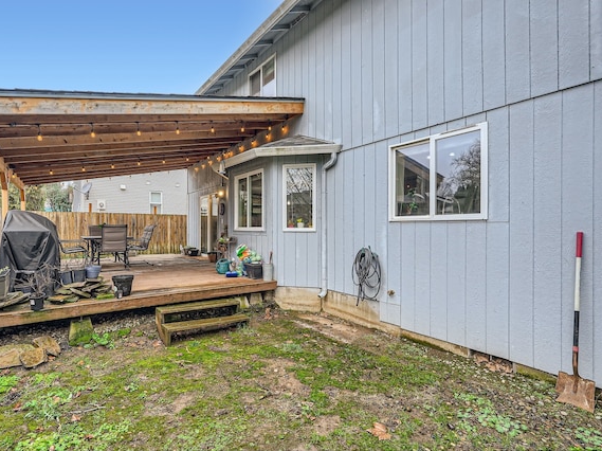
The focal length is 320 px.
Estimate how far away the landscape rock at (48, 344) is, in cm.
372.5
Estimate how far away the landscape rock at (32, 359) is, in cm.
347.1
